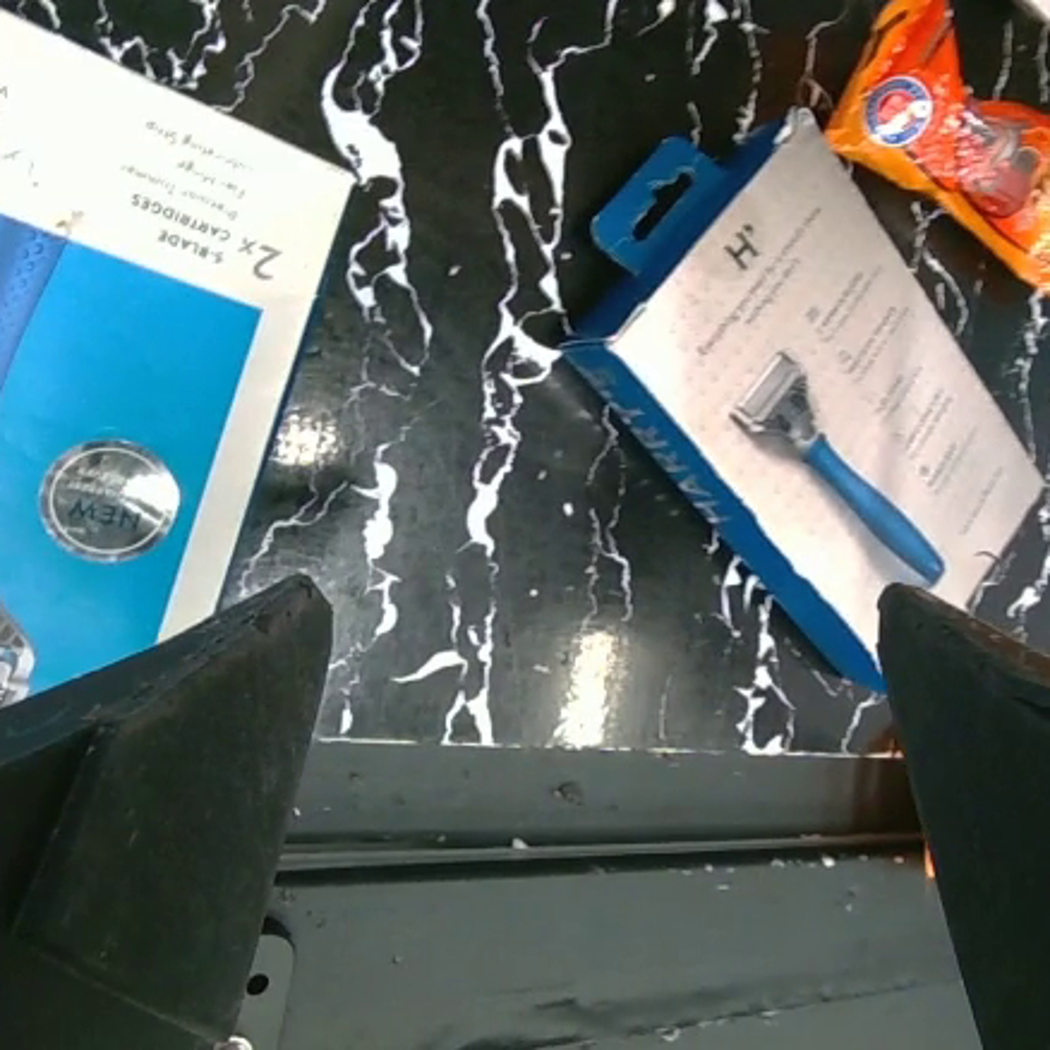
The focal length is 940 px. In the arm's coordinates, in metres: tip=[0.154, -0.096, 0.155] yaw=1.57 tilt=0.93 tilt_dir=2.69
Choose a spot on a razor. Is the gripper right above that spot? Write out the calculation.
Razor: at (775, 408)
Going straight down, the gripper lands at: (356, 520)
Error right in the picture ≈ 0.130 m
Error up in the picture ≈ 0.036 m
Picture right, in the arm's axes = (cos(yaw), sin(yaw)) = (cos(1.57), sin(1.57)) = (0.001, 1.000)
Picture up, in the arm's axes = (-sin(yaw), cos(yaw)) = (-1.000, 0.001)
Move = error right · picture right + error up · picture up = 0.130 · (0.001, 1.000) + 0.036 · (-1.000, 0.001) = (-0.036, 0.130) m
New position = tip + move = (0.154, -0.096) + (-0.036, 0.130) = (0.118, 0.034) m
Length of the move = √((-0.036)² + 0.130²) = 0.135 m
Lined up (within 0.02 m)? 0.135 ≥ 0.02, so no
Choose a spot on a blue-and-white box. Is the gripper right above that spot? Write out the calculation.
Blue-and-white box: at (770, 293)
Going straight down, the gripper lands at: (356, 520)
Error right in the picture ≈ 0.127 m
Error up in the picture ≈ 0.073 m
Picture right, in the arm's axes = (cos(yaw), sin(yaw)) = (cos(1.57), sin(1.57)) = (0.001, 1.000)
Picture up, in the arm's axes = (-sin(yaw), cos(yaw)) = (-1.000, 0.001)
Move = error right · picture right + error up · picture up = 0.127 · (0.001, 1.000) + 0.073 · (-1.000, 0.001) = (-0.073, 0.127) m
New position = tip + move = (0.154, -0.096) + (-0.073, 0.127) = (0.081, 0.031) m
Length of the move = √((-0.073)² + 0.127²) = 0.146 m
Lined up (within 0.02 m)? 0.146 ≥ 0.02, so no
